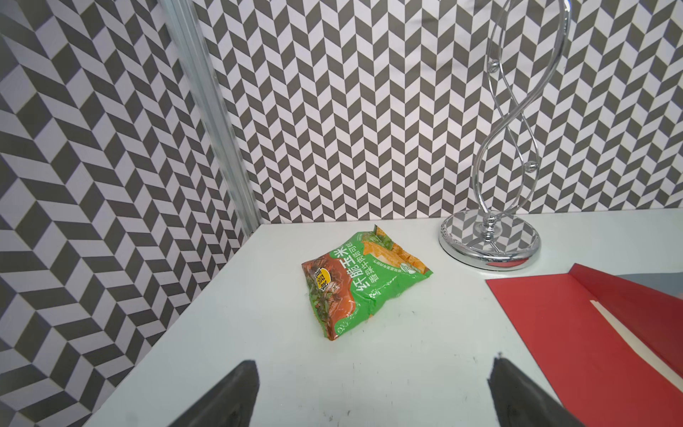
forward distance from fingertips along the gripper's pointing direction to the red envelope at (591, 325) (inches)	5
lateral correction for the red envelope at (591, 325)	right
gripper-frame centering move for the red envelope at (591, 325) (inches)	right by 10, down by 4
